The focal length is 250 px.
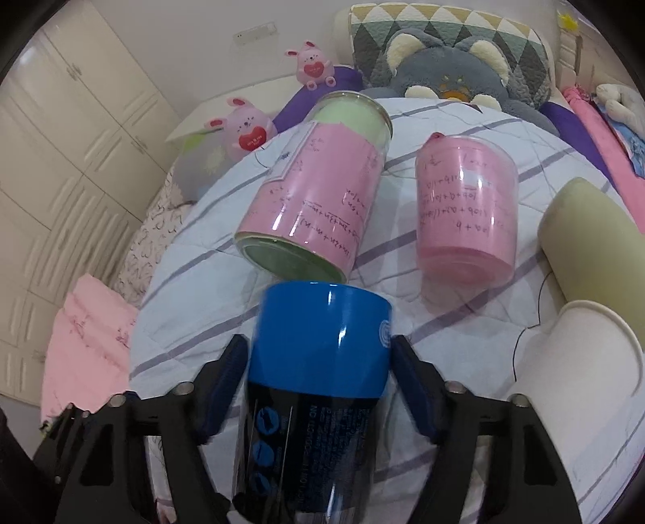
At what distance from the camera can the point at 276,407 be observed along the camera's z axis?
3.25 inches

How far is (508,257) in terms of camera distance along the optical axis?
3.59 inches

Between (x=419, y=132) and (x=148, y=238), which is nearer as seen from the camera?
(x=419, y=132)

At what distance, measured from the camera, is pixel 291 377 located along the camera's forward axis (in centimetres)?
8.5

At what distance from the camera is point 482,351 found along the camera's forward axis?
0.112 m

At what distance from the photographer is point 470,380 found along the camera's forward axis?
0.108 m

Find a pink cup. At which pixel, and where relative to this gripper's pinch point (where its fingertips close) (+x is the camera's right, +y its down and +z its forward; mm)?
[468, 214], offset (67, -64, -34)

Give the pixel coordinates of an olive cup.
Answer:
[593,242]

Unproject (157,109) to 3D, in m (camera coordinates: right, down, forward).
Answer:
(-1.114, -1.155, 1.157)

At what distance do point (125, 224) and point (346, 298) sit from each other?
176.4cm

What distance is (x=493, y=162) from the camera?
0.306 ft

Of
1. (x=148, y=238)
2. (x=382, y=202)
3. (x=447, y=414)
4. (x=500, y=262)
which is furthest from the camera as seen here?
(x=148, y=238)

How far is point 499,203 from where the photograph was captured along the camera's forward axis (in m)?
0.092

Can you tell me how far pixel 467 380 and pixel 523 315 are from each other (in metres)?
0.053

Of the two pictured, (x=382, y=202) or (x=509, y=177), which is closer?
(x=509, y=177)

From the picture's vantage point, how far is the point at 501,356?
0.107 metres

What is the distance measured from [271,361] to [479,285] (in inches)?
4.50

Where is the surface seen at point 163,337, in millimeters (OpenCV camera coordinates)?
(-132, 52, 179)

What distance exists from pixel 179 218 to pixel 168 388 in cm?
98.5

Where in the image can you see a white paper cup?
(581,359)
